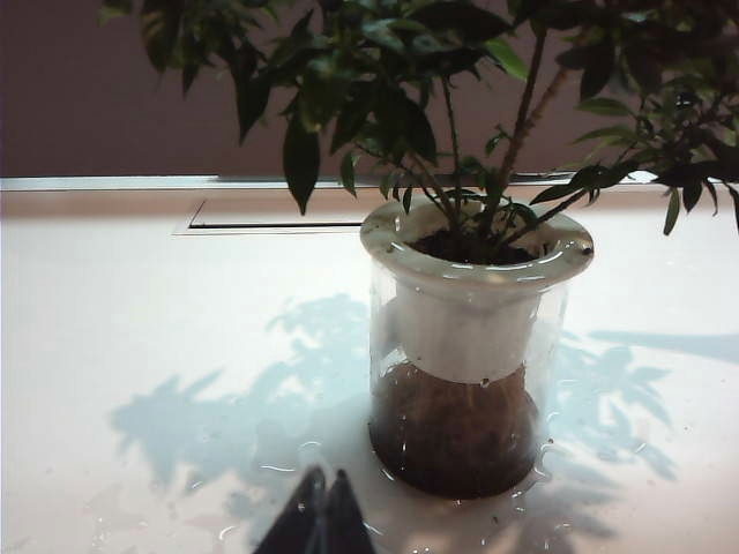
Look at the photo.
the pot @ 468,345 compared to the spot at pixel 6,257, nearer	The pot @ 468,345.
distance from camera to the spot at pixel 430,382	26.6 cm.
the spot at pixel 644,462 camera distance	30.9 cm.
distant one of the spot at pixel 50,462, the spot at pixel 505,351	The spot at pixel 50,462.
the spot at pixel 621,536 distance from viewpoint	26.6 cm.
depth reading for the spot at pixel 390,471	29.9 cm.
